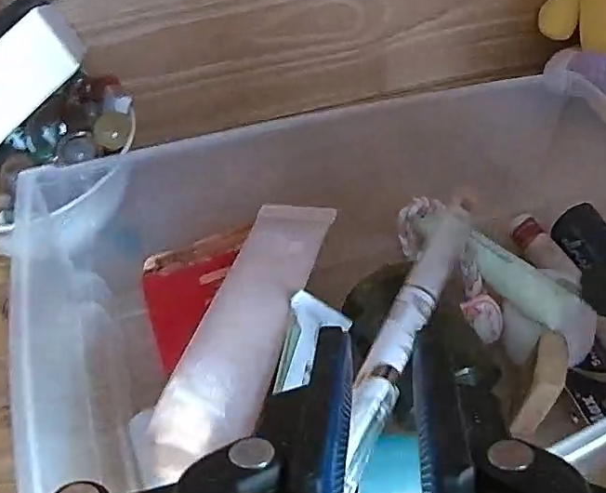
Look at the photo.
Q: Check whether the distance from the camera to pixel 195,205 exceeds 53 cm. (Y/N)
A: N.
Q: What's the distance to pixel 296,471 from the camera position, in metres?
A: 0.081
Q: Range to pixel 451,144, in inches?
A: 10.0
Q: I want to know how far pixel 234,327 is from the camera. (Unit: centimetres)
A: 19.5
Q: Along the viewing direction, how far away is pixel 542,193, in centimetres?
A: 28.9
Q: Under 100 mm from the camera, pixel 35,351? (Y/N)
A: N.
